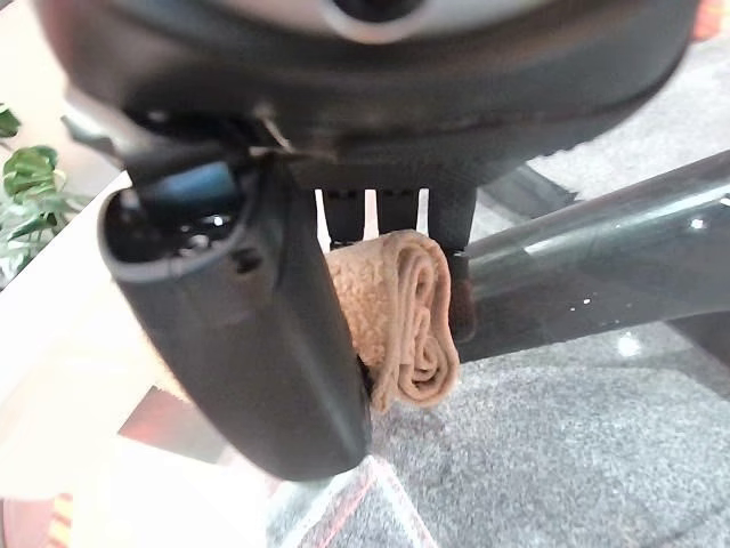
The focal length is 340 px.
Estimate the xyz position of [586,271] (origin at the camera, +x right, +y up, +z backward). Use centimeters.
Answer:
(10.8, 0.6, -16.6)

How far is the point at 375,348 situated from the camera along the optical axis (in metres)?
0.09

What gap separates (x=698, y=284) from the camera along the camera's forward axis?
159 millimetres

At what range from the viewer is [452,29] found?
0.04 m

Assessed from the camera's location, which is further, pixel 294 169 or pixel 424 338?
pixel 424 338

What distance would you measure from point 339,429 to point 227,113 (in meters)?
0.07

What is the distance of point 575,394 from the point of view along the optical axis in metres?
0.43

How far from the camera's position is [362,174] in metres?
0.07

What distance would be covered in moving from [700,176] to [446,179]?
16.1cm

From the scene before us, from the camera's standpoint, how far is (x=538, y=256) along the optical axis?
0.555 ft

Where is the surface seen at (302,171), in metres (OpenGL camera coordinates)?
(-0.012, 0.021, -0.064)

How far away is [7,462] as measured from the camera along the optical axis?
0.24 metres

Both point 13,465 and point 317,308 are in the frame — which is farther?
point 13,465

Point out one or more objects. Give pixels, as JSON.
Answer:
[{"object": "cloth", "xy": [399, 309]}]

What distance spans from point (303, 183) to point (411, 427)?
0.49 metres

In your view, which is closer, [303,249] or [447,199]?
[303,249]

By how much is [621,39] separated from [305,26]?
0.130ft

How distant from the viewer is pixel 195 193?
2.09 inches
